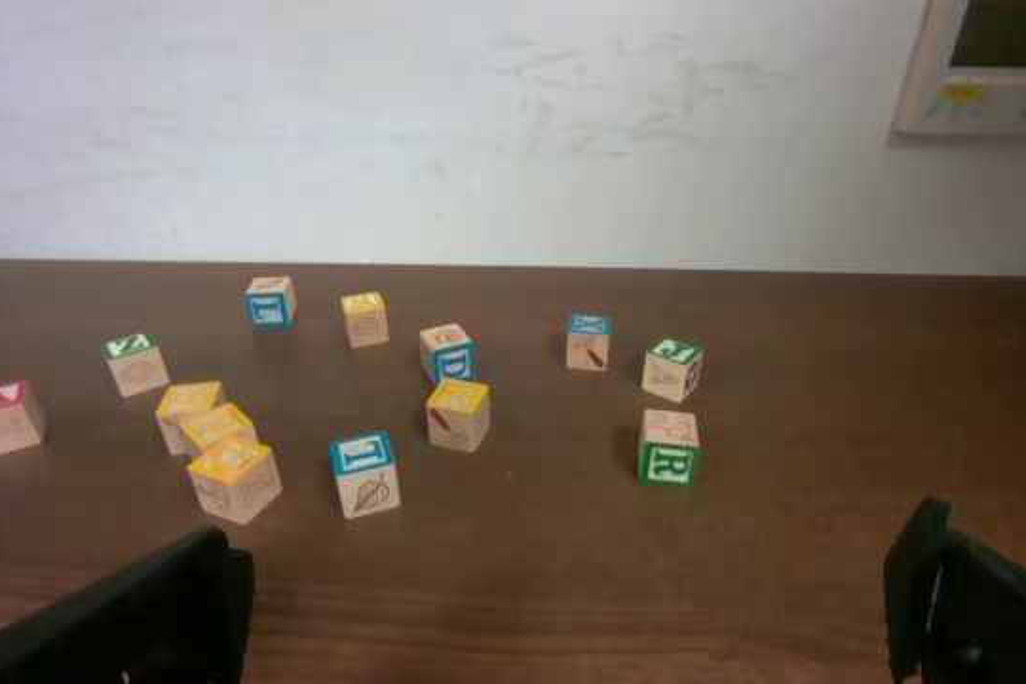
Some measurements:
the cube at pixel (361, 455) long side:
0.040 m.
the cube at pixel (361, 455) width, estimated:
0.028 m.
